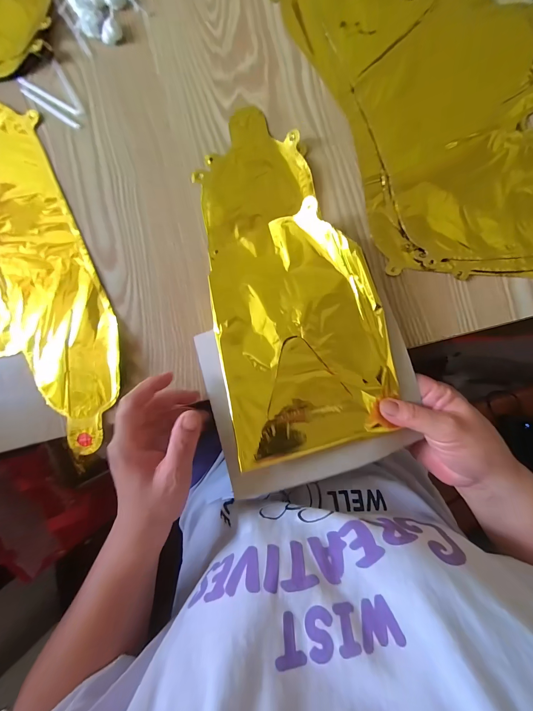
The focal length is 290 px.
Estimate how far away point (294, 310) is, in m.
0.267
